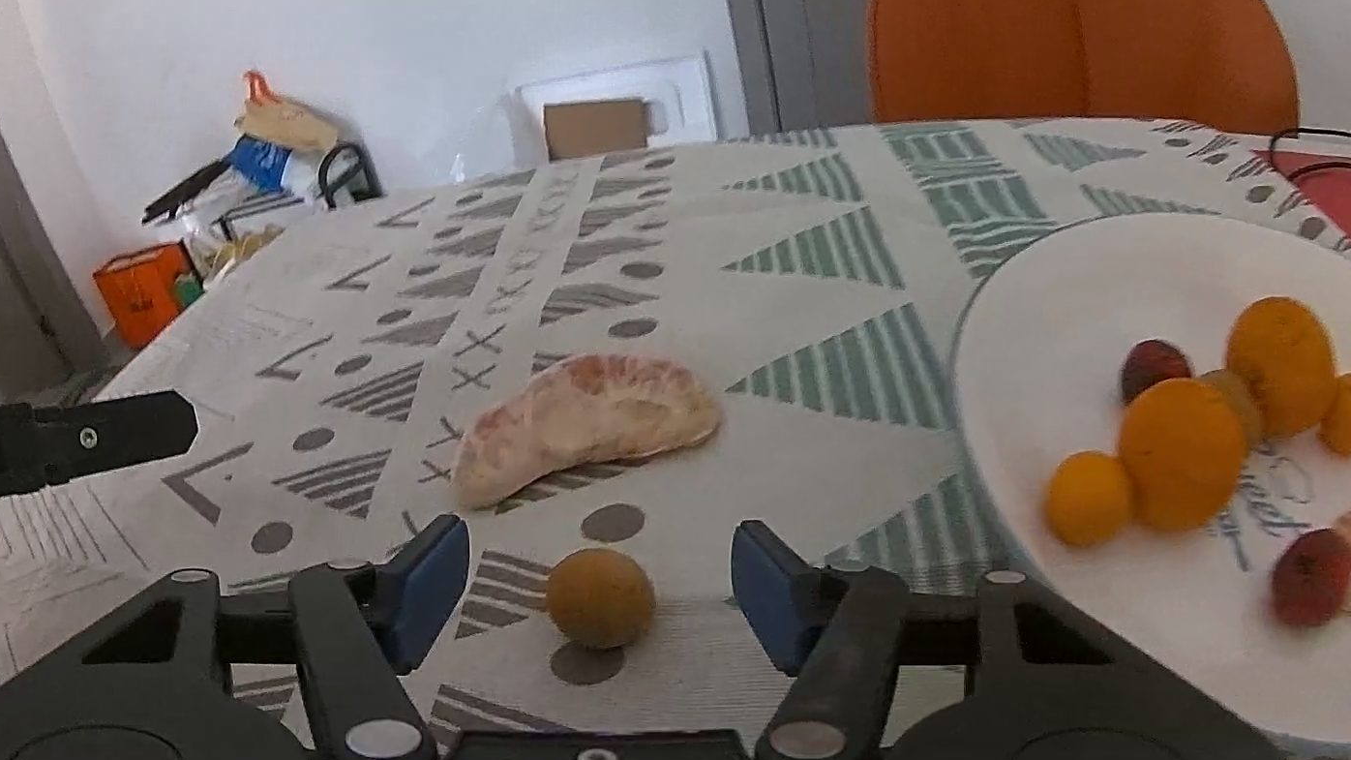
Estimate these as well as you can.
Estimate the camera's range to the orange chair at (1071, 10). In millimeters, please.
roughly 533 millimeters
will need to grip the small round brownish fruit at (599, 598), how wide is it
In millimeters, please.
roughly 26 millimeters
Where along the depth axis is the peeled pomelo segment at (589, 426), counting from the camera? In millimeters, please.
roughly 229 millimeters
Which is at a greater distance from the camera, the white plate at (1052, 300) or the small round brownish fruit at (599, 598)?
the white plate
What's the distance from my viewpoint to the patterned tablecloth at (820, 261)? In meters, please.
roughly 0.293 meters
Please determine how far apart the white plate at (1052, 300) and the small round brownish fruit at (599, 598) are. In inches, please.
roughly 6.4 inches
